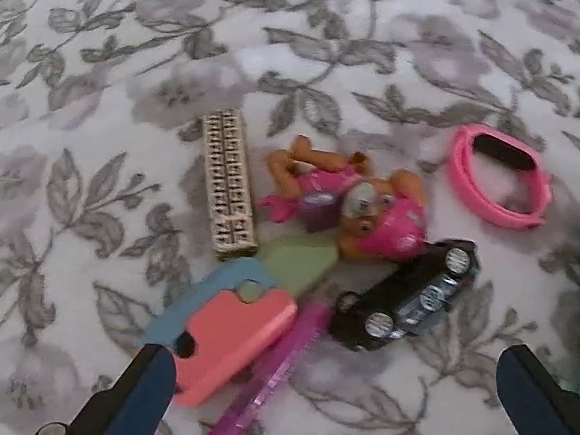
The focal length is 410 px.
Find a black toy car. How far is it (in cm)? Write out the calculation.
Pixel: (428, 283)
Edge pixels: (335, 338), (477, 257)
Size in pixels = sqrt((477 - 335)**2 + (338 - 257)**2) = 163 px
True size ~ 7.0 cm
Distance = focal length * true size / size in pixels = 410 * 7.0 / 163 = 17.6 cm
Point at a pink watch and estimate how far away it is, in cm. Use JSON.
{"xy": [484, 140], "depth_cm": 21.2}
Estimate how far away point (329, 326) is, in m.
0.17
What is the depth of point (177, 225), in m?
0.20
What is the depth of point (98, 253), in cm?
19.1
